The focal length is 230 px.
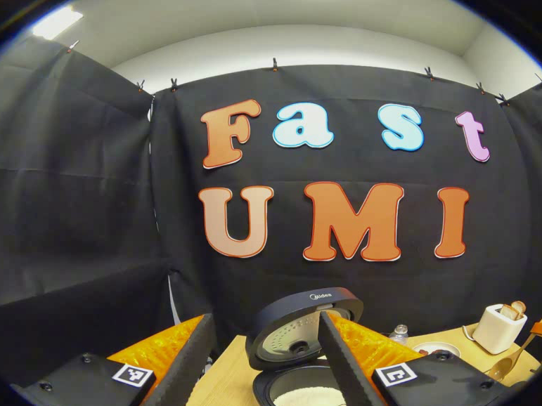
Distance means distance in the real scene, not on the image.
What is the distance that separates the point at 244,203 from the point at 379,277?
0.604 meters

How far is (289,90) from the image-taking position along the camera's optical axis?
848mm

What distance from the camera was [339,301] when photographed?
1.049ft

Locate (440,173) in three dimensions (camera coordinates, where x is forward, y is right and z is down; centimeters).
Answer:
(69.8, 66.8, -14.8)

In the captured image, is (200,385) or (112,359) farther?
(200,385)

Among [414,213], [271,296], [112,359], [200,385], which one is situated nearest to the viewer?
[112,359]

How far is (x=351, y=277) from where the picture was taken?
0.743m

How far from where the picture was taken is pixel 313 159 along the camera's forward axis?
80.6 centimetres

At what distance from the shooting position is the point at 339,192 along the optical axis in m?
0.768

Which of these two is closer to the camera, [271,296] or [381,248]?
[381,248]

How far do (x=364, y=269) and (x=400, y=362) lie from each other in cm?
75.0

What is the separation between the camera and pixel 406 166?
73.1 cm

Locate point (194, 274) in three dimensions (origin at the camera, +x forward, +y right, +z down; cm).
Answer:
(93.0, -34.8, 36.8)

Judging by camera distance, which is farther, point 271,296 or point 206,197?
point 206,197

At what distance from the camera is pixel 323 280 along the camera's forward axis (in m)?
0.763

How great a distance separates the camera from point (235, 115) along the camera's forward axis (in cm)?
89.0

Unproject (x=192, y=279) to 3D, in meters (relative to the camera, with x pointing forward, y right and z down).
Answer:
(0.926, -0.360, 0.391)

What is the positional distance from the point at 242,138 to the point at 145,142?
1.603 ft

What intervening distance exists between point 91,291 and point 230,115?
930mm

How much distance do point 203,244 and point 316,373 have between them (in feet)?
2.422

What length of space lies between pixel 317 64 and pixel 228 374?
1.412m

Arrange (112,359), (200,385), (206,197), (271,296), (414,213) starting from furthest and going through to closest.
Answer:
(206,197), (271,296), (414,213), (200,385), (112,359)

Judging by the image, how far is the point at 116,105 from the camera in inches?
28.57
